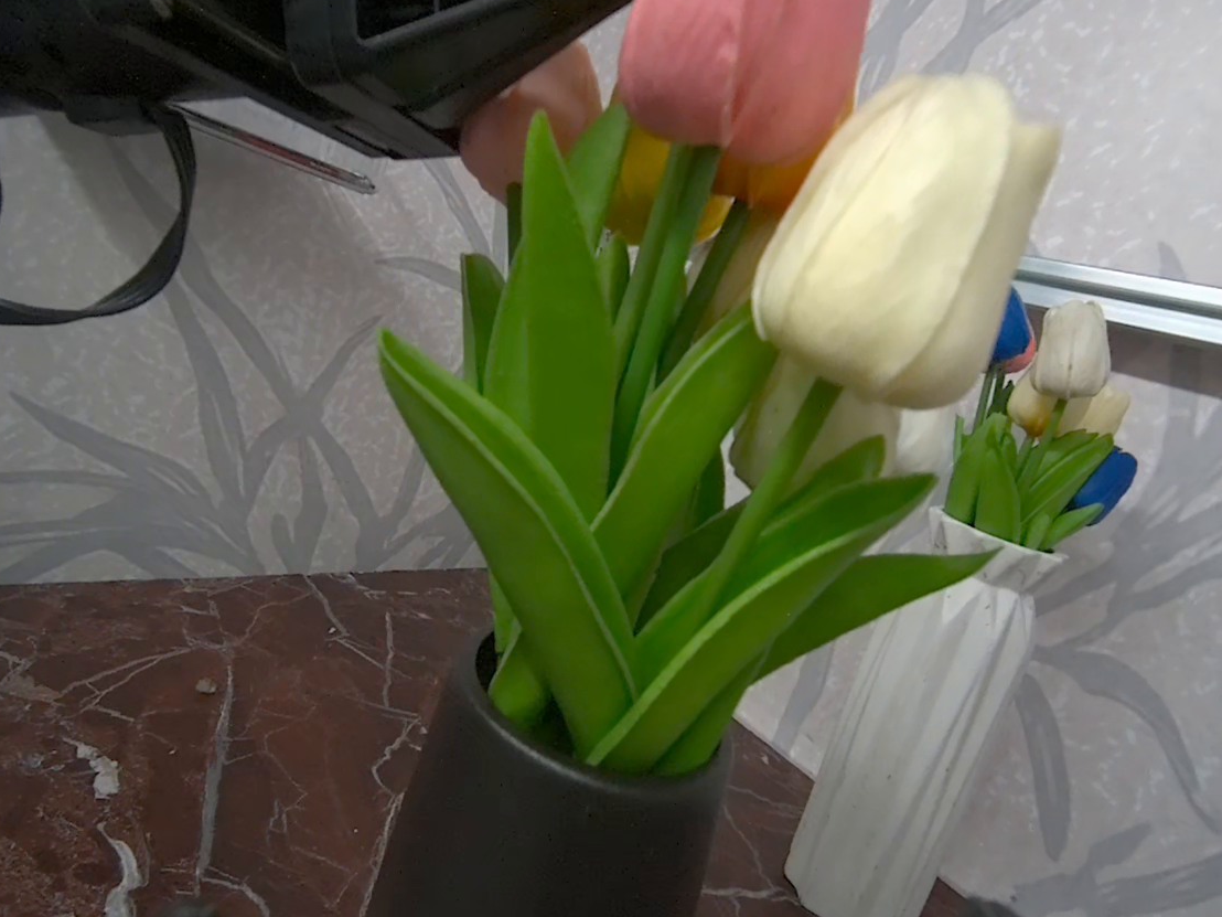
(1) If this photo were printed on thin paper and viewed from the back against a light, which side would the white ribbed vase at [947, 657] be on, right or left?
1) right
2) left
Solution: 2
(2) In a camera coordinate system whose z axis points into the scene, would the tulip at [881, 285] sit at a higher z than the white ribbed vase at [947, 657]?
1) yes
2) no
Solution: 2
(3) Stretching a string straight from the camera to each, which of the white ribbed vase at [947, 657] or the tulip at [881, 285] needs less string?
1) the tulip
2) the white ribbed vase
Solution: 1
